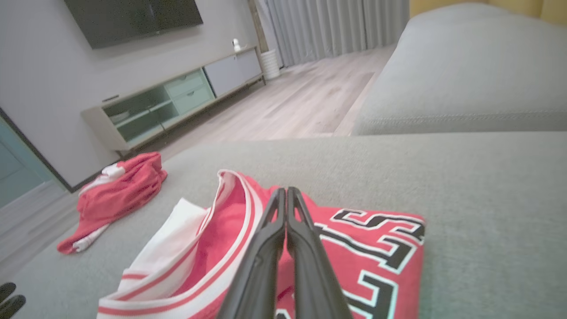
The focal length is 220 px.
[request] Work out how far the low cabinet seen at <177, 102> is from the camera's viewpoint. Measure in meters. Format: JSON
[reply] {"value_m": 1.962}
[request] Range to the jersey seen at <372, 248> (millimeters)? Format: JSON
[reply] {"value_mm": 136}
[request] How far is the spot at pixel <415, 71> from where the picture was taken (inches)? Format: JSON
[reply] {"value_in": 22.3}
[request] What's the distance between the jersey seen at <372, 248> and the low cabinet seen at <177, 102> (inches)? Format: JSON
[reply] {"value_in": 87.1}
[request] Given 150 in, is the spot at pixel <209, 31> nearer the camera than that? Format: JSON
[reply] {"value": true}
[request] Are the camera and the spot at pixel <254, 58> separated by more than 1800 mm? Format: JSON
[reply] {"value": true}
